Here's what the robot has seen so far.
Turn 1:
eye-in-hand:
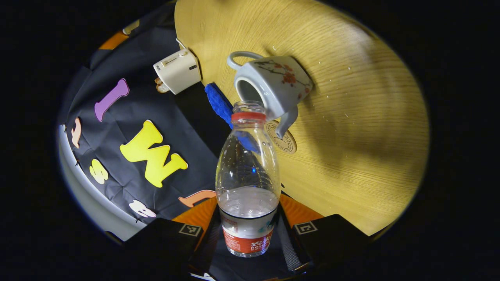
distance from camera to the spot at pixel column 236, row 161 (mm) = 86
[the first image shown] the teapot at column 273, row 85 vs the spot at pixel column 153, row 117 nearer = teapot at column 273, row 85
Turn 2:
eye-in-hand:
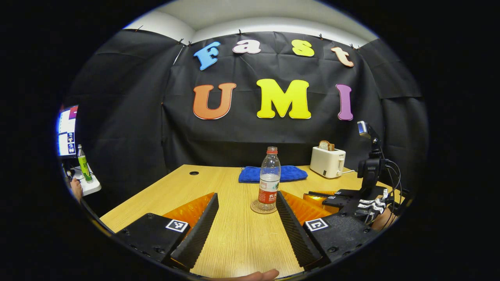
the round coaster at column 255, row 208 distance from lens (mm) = 316
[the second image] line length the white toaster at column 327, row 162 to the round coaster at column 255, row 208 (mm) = 424
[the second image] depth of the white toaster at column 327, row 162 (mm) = 509
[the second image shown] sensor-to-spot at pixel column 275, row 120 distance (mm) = 680
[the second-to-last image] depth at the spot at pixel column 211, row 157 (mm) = 585
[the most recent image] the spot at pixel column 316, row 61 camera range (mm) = 606
